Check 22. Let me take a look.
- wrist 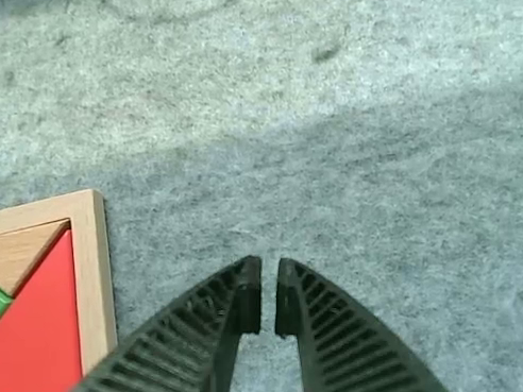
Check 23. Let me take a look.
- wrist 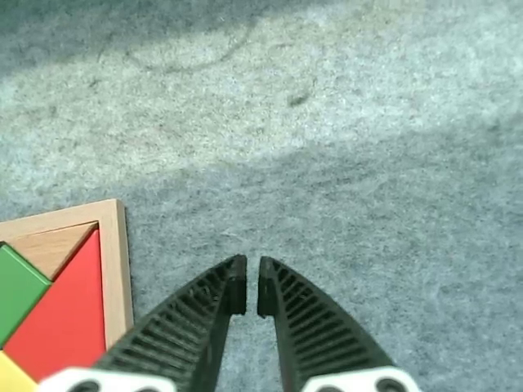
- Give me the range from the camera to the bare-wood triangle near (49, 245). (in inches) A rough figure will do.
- Maybe 7 inches.
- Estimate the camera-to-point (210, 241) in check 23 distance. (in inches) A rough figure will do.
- Depth: 7 inches.
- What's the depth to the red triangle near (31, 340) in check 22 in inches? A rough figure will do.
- Somewhere near 7 inches.
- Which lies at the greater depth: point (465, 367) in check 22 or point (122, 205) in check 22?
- Point (122, 205) in check 22 is farther.
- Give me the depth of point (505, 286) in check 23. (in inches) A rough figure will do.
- I'd estimate 6 inches.
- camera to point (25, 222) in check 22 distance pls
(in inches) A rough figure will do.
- 8 inches, roughly.
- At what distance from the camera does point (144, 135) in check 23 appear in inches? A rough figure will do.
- About 8 inches.
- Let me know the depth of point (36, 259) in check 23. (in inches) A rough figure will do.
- I'd estimate 7 inches.
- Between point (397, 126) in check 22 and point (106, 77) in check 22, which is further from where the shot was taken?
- I think point (106, 77) in check 22.
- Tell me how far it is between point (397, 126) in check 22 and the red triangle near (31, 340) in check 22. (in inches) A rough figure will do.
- Around 6 inches.
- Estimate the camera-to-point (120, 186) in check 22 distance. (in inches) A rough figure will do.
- That's 8 inches.
